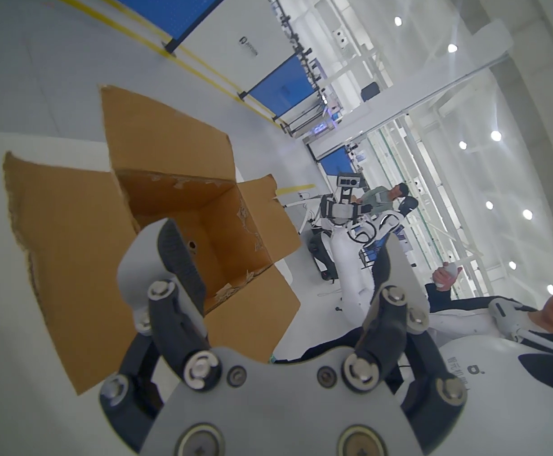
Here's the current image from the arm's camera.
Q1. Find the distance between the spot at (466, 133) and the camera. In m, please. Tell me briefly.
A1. 4.47 m, roughly.

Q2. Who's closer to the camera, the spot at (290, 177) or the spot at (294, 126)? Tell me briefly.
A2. The spot at (290, 177), I think.

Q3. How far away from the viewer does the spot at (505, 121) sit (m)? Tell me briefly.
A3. 3.45 m from the camera.

